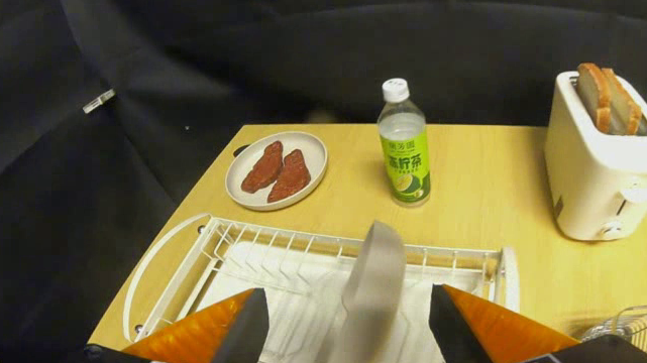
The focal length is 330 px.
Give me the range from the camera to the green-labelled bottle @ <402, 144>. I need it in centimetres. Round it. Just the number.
39

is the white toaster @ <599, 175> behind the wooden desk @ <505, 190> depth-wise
no

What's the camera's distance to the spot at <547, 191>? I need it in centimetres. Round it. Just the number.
41

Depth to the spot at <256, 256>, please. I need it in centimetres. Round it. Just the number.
47

